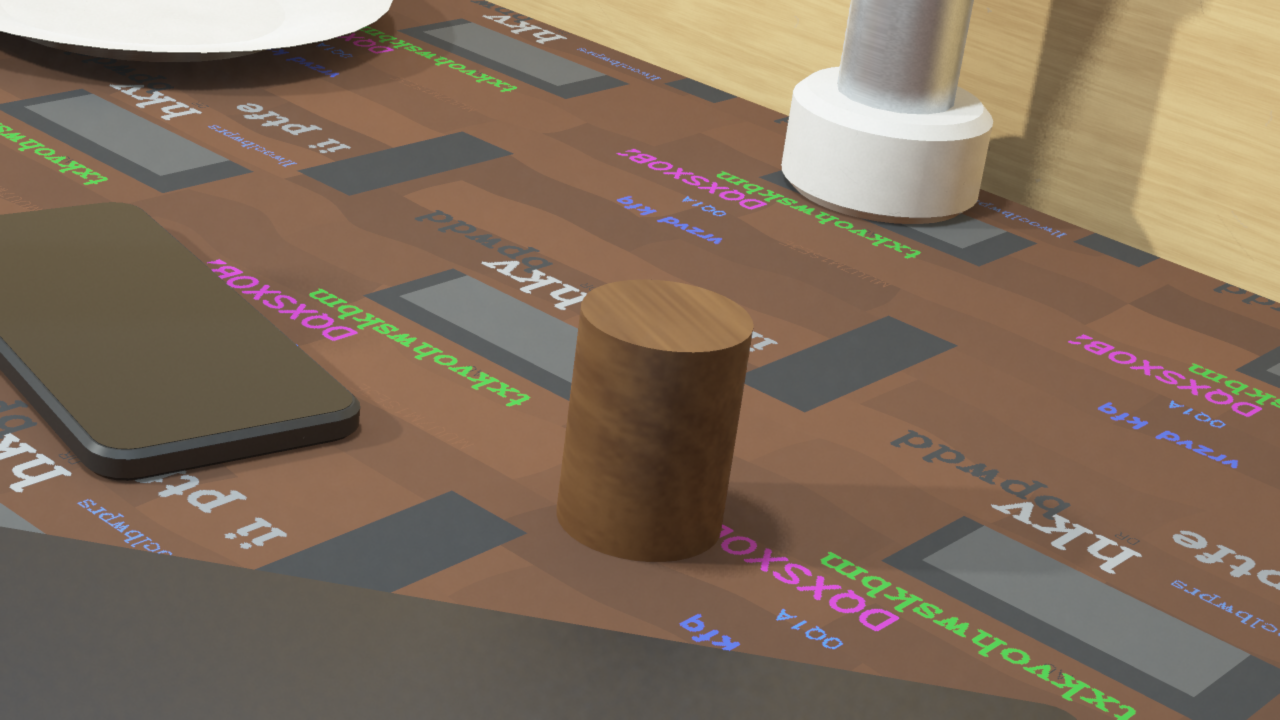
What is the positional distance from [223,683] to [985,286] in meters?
0.338

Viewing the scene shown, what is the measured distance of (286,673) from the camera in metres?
0.424

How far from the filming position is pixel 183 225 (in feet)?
2.136

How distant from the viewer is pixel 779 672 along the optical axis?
0.446 metres

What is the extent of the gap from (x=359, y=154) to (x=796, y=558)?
27.2 cm

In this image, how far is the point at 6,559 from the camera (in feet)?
1.474

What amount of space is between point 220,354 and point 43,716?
168 millimetres

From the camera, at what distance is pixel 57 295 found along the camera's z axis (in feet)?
1.892

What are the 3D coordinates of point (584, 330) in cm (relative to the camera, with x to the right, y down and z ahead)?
(-1.3, -0.7, 49.4)

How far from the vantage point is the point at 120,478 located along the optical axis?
507 millimetres

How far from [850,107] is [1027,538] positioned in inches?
8.84

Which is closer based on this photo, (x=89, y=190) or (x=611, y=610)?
(x=611, y=610)

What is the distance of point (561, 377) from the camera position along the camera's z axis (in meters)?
0.588

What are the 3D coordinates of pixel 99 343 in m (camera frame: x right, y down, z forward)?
(-0.137, -0.004, 0.554)

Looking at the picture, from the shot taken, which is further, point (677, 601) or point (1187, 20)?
point (1187, 20)

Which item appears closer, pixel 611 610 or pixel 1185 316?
pixel 611 610

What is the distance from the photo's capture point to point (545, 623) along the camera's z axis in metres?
0.452
